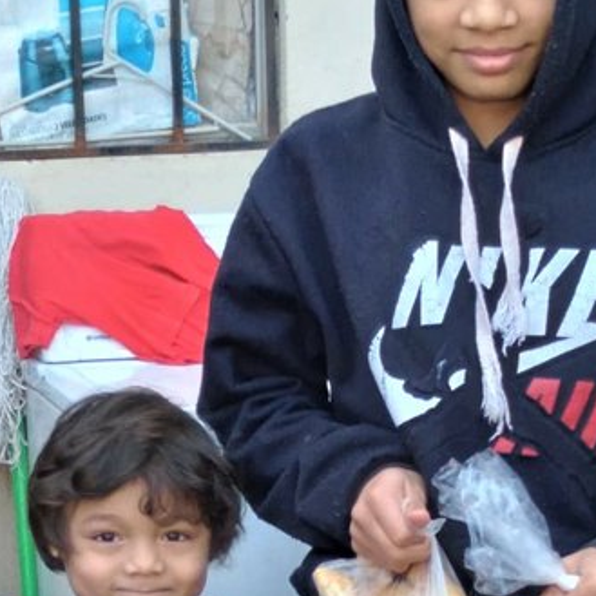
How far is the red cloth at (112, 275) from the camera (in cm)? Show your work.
Opposite edges: (7, 283), (213, 282)
Real span ≈ 37.2 cm
Span in pixels = √((213 − 7)² + (283 − 282)²) = 206 px
Focal length ≈ 1800 px
Distance = focal length × real span ÷ span in pixels = 1800 × 37.2 ÷ 206 = 325.0 cm
